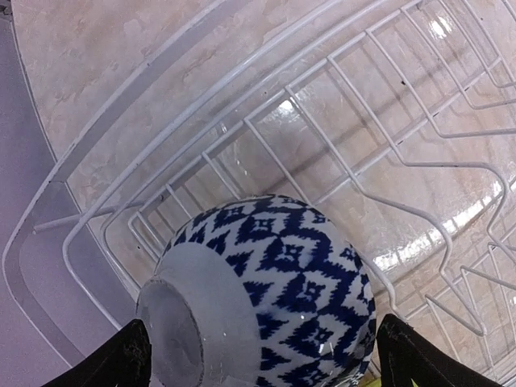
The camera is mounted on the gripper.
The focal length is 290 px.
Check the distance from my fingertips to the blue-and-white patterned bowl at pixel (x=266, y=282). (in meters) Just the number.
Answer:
0.023
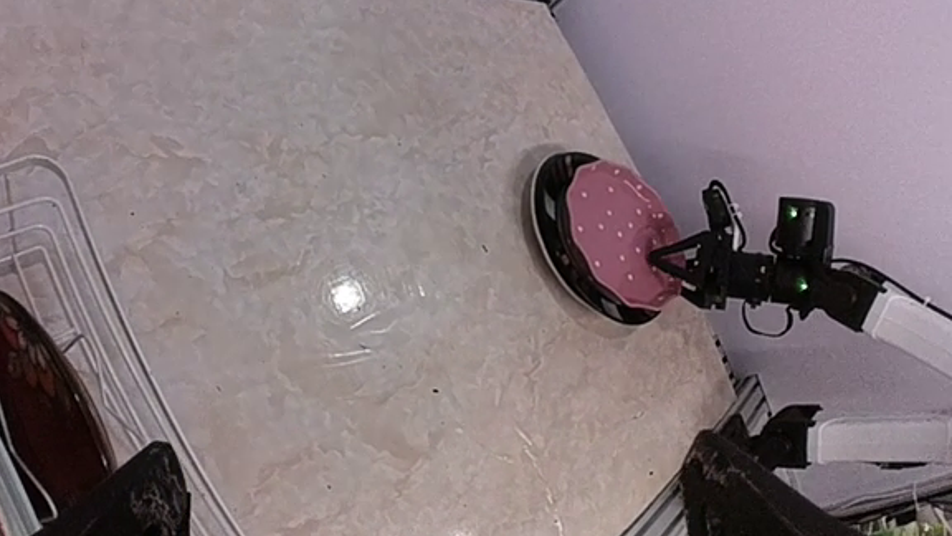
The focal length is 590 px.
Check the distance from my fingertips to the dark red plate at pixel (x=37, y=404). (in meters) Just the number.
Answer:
0.261
